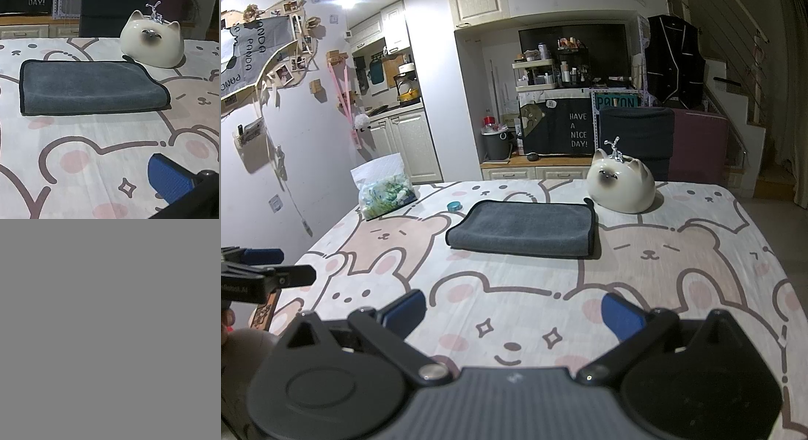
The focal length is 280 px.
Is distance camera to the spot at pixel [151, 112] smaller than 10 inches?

no

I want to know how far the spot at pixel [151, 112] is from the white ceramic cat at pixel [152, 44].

8.3 inches

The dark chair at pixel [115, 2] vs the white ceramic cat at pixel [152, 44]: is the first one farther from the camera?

yes

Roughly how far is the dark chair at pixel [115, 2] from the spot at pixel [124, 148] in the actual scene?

43.1 inches

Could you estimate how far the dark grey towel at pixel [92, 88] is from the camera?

22.6 inches

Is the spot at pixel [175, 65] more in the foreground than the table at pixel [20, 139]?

no

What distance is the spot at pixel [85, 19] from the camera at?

54.2 inches

